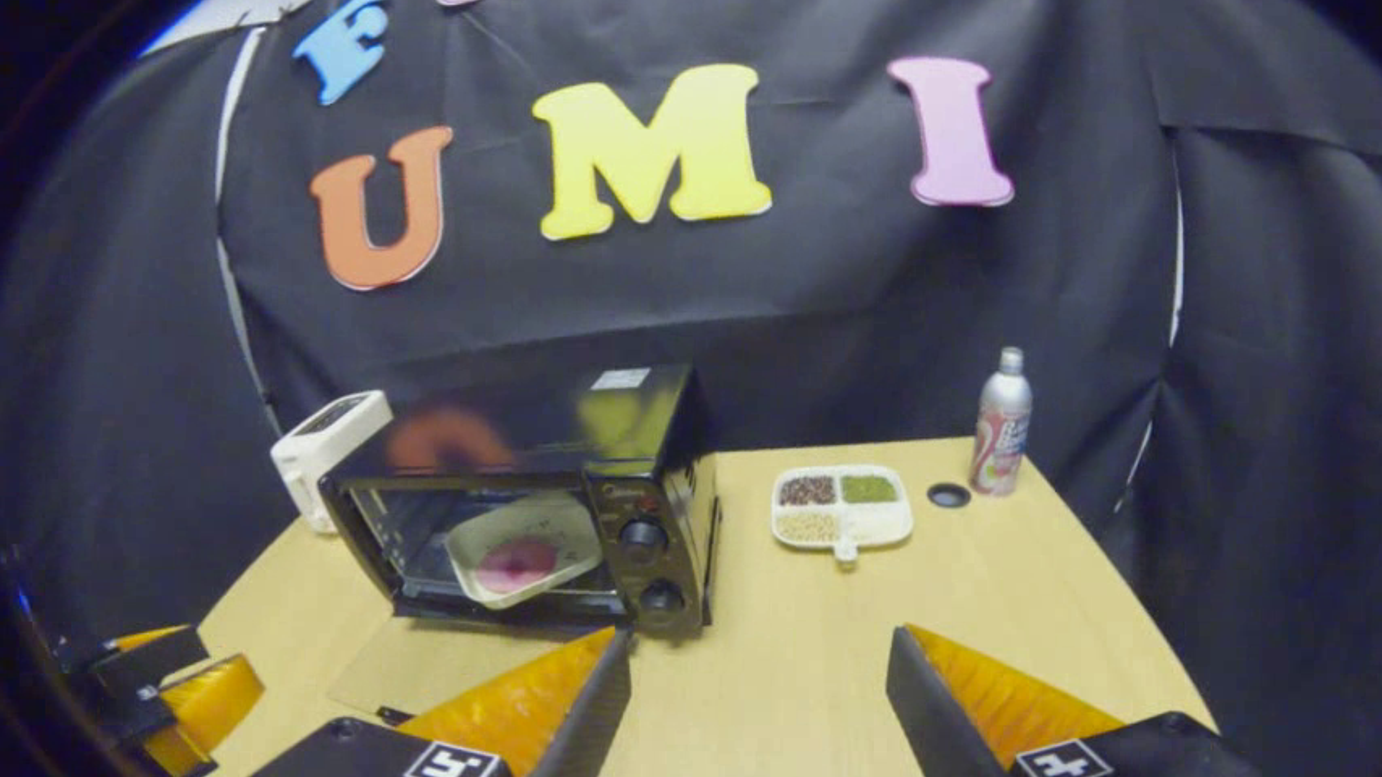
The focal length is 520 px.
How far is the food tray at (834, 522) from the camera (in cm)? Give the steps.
Real size ≈ 16.3 cm
Opposite edges: (771, 513), (911, 513)
Size in pixels = 911 - 771 = 140 px
Depth = focal length * real size / size in pixels = 520 * 16.3 / 140 = 60.5 cm
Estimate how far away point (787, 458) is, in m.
0.747
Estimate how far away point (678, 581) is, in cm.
40.1
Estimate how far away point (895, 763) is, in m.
0.290
